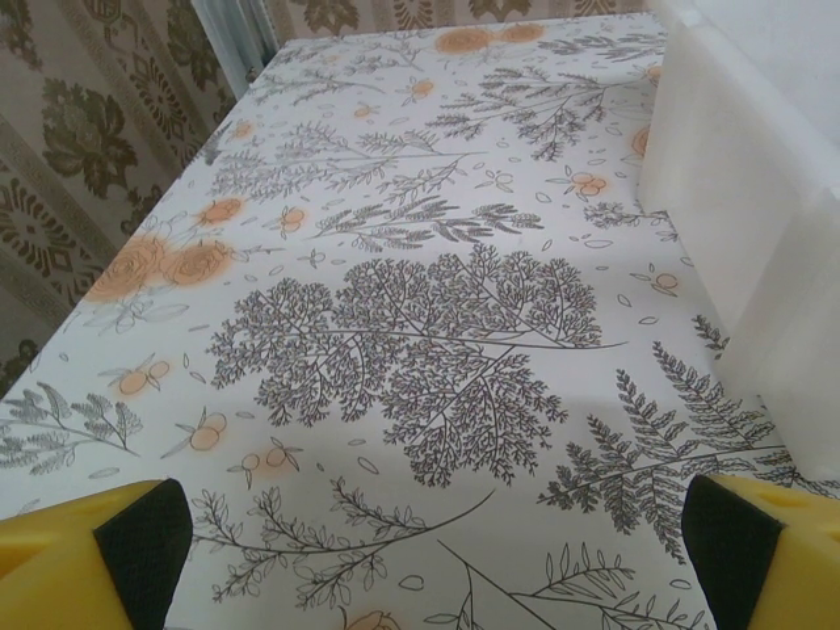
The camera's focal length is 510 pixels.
**Question:** quick one: wrist camera frame, up or down for the fingers to point at the white bin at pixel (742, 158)
**Answer:** Up

**Question:** How far apart sideways are the gripper tips and the white bin, and in what direction?
**Answer:** 3.5 inches to the right

**Question:** Would the white bin remain out ahead of the end effector after it moves 6 inches forward? Yes or no?
**Answer:** No

